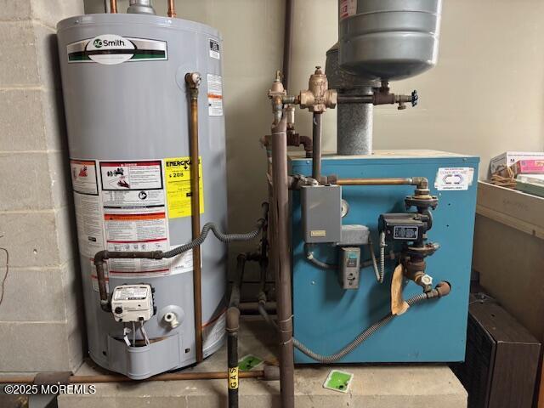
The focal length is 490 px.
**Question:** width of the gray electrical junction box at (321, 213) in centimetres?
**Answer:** 12

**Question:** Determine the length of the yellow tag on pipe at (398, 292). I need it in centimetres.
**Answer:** 16

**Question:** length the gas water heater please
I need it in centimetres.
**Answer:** 114

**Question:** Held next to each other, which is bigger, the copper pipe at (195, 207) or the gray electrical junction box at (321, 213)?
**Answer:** copper pipe

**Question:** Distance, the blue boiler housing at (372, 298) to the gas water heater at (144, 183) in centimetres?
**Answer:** 81

